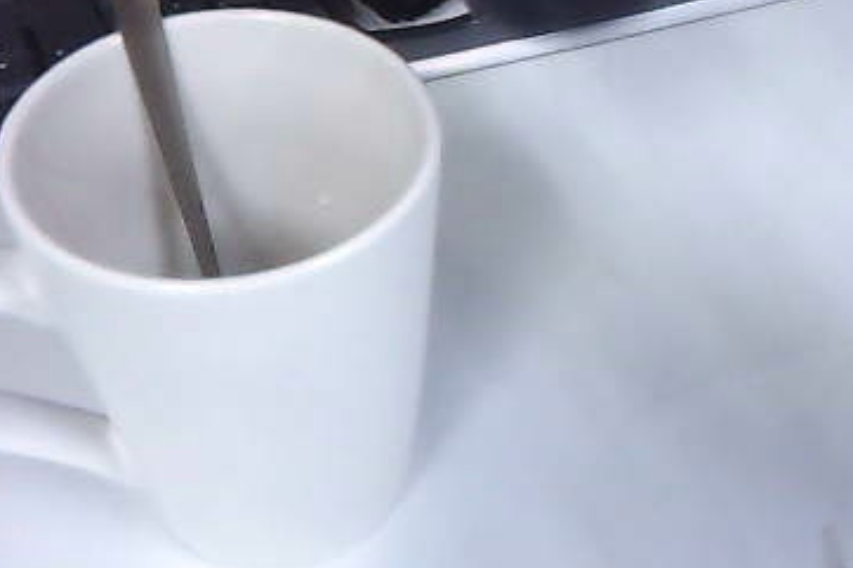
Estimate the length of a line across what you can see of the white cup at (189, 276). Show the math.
Actual span ≈ 12.1 cm
Endpoints: (101, 475), (305, 16)
Span in pixels = sqrt((305 - 101)^2 + (475 - 16)^2) = 502 px
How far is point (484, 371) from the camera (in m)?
0.326
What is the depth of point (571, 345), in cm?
33.5
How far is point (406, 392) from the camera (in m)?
0.253
